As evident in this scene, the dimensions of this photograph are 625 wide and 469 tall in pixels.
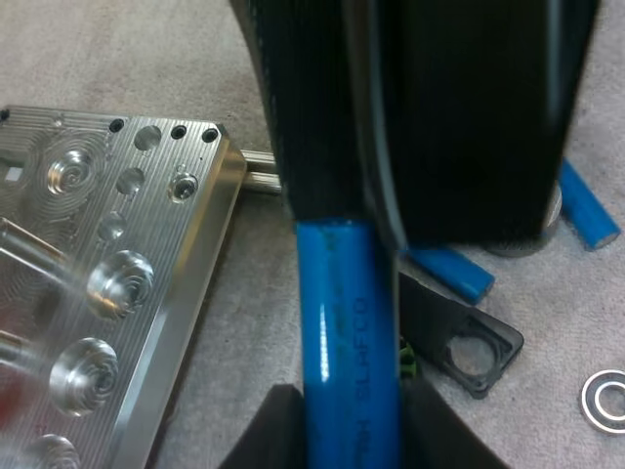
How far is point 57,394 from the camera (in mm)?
309

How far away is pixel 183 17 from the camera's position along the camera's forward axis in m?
0.476

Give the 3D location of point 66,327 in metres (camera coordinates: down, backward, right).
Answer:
(0.044, -0.323, -0.140)

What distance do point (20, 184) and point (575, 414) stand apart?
34.5cm

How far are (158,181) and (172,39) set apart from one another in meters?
0.178

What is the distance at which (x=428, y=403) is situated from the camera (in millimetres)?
80

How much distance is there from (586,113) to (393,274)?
323 mm

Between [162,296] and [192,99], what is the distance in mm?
183

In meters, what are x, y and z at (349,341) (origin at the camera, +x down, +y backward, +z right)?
(0.013, -0.079, 0.003)

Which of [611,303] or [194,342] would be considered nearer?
[611,303]

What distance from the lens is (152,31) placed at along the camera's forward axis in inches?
18.81

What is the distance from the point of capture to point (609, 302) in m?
0.311

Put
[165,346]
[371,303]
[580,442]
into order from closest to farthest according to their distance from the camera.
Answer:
[371,303] → [580,442] → [165,346]

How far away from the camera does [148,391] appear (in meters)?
0.311

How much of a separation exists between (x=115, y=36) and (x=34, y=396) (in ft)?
0.997

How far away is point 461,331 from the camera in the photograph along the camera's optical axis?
1.031ft

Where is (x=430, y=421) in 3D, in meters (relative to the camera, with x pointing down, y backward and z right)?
(0.022, -0.075, 0.013)

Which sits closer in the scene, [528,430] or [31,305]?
[528,430]

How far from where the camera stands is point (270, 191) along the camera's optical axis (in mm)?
375

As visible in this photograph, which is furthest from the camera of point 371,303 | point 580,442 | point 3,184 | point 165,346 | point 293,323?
point 3,184

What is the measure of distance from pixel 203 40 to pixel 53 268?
218mm

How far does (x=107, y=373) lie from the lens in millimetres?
308

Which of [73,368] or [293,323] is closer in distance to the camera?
[73,368]
